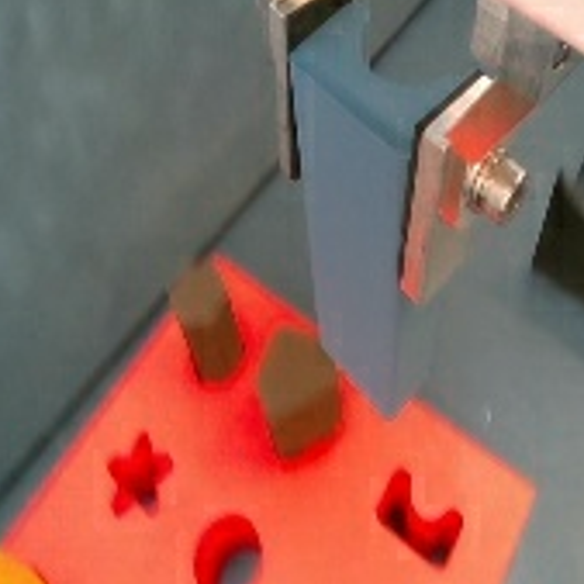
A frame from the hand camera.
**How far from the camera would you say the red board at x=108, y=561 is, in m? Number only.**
0.291

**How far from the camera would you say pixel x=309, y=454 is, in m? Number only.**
0.302

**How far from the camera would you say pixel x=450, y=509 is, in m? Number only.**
0.279

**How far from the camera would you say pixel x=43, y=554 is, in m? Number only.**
0.298

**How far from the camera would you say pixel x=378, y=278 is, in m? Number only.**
0.152

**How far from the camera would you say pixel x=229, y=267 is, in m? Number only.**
0.369

